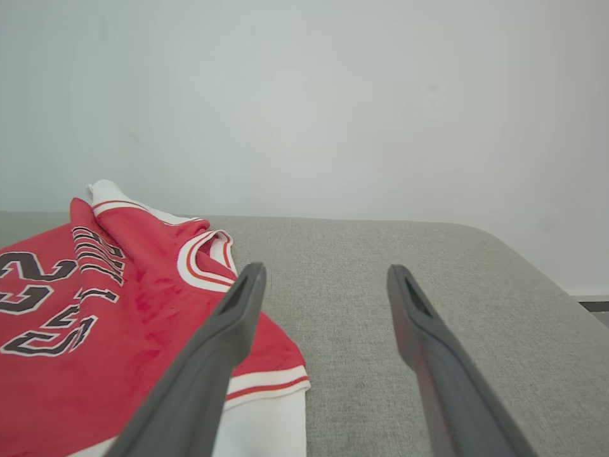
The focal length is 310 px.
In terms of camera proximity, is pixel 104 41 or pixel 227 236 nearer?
pixel 227 236

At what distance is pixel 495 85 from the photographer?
55.7 centimetres

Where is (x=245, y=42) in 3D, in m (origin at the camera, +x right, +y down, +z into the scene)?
(-0.100, -0.314, 0.532)

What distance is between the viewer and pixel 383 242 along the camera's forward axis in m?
0.404

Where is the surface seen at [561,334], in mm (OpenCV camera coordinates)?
(244, 101, 273)

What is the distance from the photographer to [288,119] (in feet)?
1.925

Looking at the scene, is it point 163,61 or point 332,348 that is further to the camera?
point 163,61

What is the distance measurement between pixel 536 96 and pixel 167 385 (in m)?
0.754

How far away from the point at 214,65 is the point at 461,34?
0.436 meters

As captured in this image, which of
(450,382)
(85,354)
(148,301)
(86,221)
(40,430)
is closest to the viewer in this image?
(450,382)

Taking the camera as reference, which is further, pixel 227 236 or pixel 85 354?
pixel 227 236

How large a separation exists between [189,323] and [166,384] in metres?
0.178

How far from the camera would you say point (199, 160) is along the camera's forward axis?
622 mm

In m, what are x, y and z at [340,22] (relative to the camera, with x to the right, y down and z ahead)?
(0.060, -0.348, 0.518)

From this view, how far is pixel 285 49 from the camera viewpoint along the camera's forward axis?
0.536 meters

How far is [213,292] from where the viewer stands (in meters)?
0.251

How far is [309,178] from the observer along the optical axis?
0.639m

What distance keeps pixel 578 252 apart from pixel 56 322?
102.5 cm

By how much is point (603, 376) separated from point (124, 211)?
0.485 meters

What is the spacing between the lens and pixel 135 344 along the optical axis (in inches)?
8.76

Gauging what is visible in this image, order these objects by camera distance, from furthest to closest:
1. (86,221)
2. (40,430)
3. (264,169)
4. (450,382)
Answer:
(264,169) → (86,221) → (40,430) → (450,382)

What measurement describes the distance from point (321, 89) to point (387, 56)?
0.131m

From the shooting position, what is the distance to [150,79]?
55.7cm
